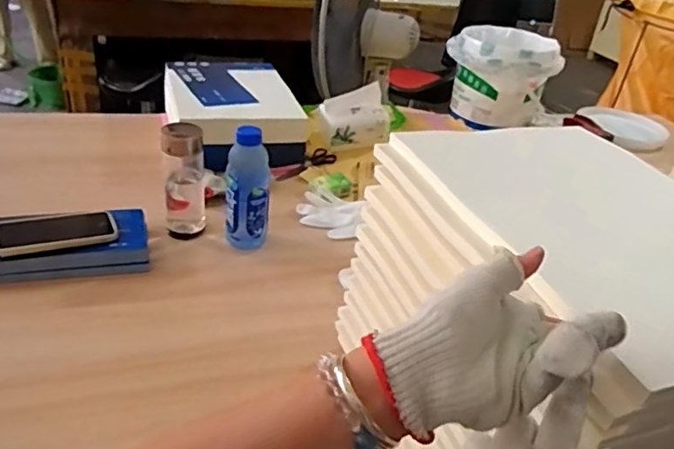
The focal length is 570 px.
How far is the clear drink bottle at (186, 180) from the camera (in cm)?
94.0
